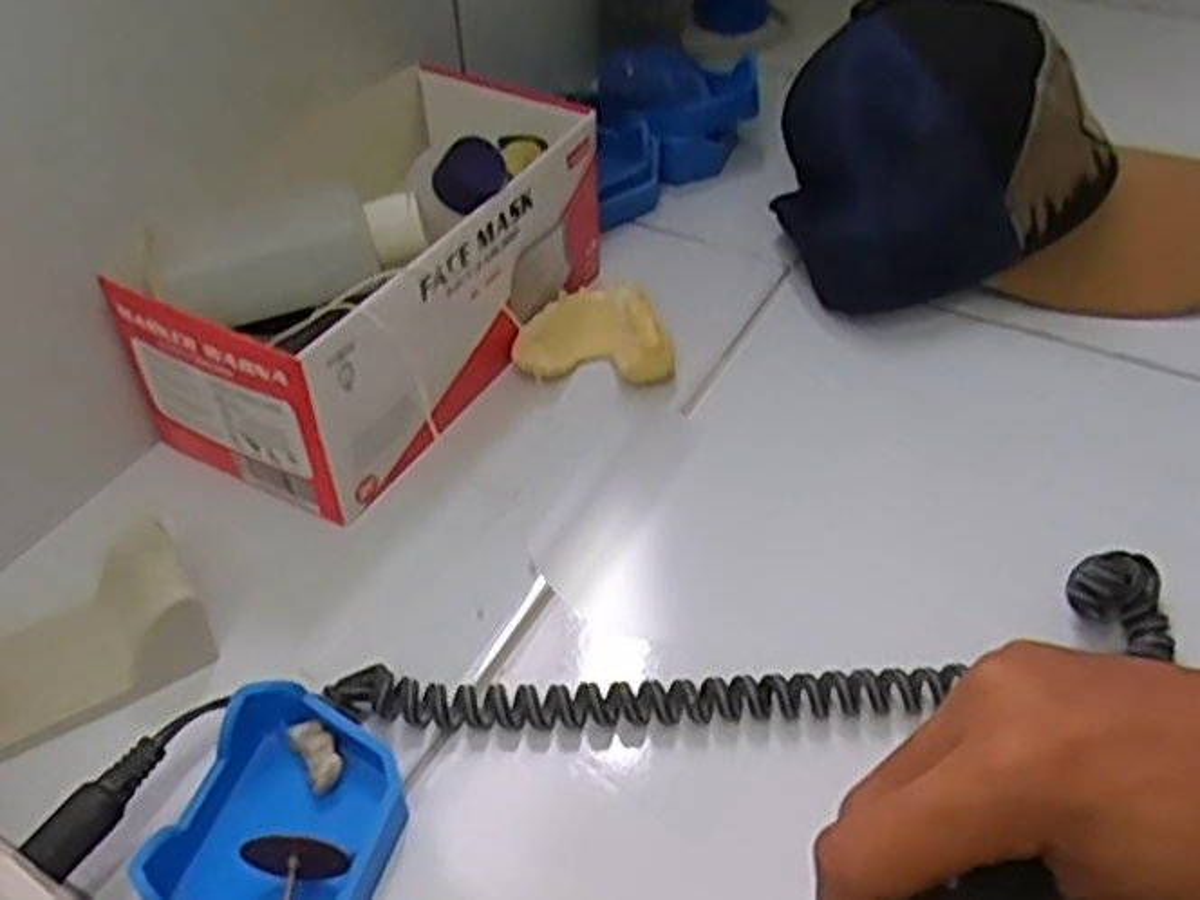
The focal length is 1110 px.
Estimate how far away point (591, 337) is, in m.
0.484
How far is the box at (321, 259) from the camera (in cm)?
47.7
